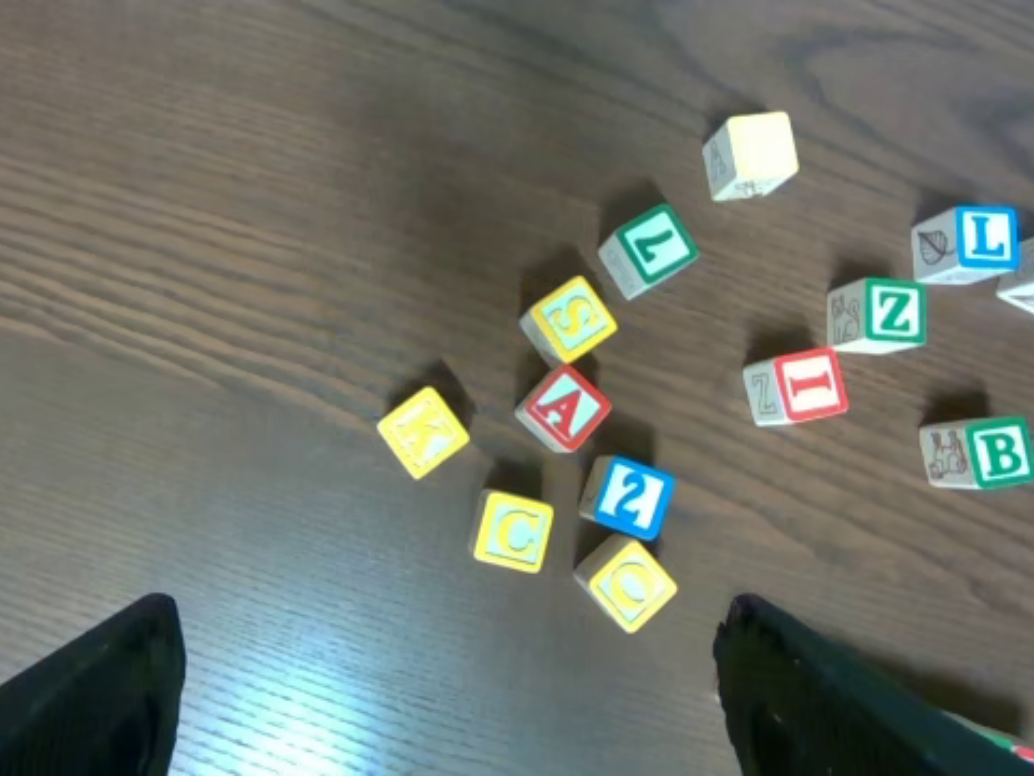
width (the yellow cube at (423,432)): 1.2 inches
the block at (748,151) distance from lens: 12.8 inches
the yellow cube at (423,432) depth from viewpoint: 12.0 inches
